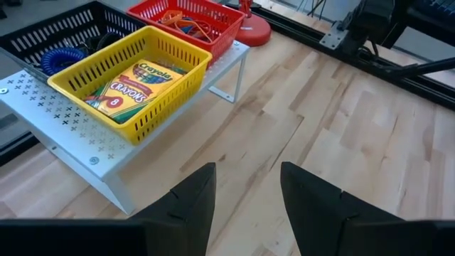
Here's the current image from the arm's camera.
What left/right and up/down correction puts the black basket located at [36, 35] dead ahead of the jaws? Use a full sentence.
Lining up the fingers on the black basket located at [36, 35] means moving them 268 millimetres to the left and 70 millimetres up.
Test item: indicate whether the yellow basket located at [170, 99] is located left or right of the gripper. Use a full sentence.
In the photo, the yellow basket located at [170, 99] is found to the left of the gripper.
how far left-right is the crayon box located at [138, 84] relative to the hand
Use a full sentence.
Compared with the fingertips, the crayon box located at [138, 84] sits off to the side by 120 millimetres to the left.
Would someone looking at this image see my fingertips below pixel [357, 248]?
No.
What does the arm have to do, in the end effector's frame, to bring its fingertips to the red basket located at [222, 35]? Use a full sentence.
The TCP reaches the red basket located at [222, 35] after a tool-frame translation of 22 millimetres to the left, 71 millimetres up and 262 millimetres forward.
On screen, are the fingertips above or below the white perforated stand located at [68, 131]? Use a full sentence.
In the photo, the fingertips are below the white perforated stand located at [68, 131].
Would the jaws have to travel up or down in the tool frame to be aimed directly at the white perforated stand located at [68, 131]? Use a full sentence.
For pointing at the white perforated stand located at [68, 131], the required vertical shift in the gripper frame is down.
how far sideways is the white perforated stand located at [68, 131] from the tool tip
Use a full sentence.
The lateral offset of the white perforated stand located at [68, 131] from the gripper fingertips is 200 millimetres to the left.
